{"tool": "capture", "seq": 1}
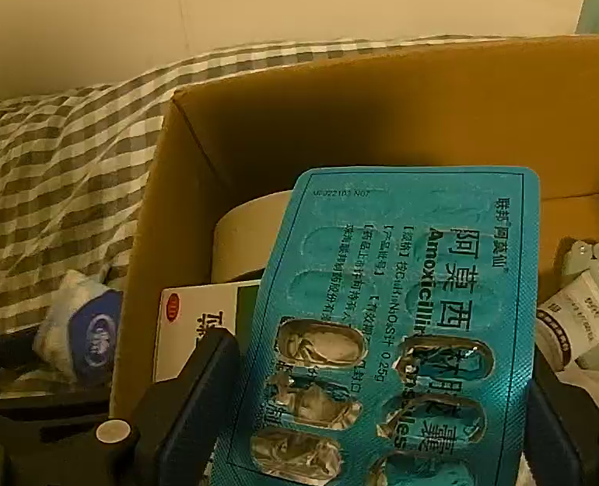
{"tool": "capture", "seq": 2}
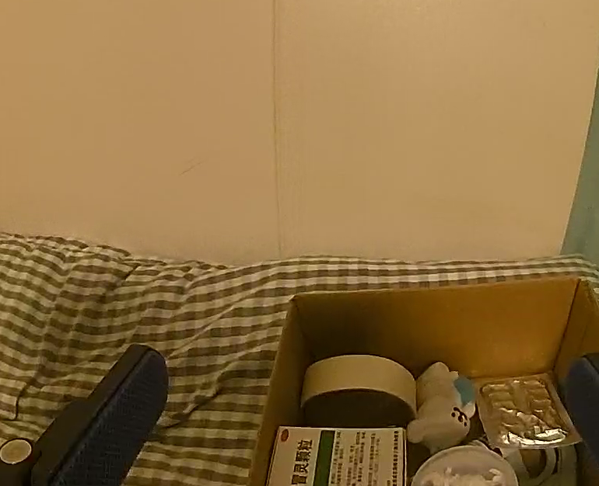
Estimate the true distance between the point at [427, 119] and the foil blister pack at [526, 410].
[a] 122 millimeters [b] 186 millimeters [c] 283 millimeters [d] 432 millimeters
[c]
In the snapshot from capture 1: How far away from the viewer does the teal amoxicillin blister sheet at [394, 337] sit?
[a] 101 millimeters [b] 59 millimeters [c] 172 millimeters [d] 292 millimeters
[a]
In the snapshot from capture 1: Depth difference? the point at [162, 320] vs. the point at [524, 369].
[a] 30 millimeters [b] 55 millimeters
[b]
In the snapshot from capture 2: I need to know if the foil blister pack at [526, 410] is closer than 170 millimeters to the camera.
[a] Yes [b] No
[b]
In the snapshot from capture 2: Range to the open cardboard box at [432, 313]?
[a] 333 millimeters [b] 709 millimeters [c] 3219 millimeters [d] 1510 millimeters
[a]
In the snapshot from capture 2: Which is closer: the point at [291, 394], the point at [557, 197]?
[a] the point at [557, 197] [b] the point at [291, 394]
[b]
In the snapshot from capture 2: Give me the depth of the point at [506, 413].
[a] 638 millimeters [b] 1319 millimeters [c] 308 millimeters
[c]
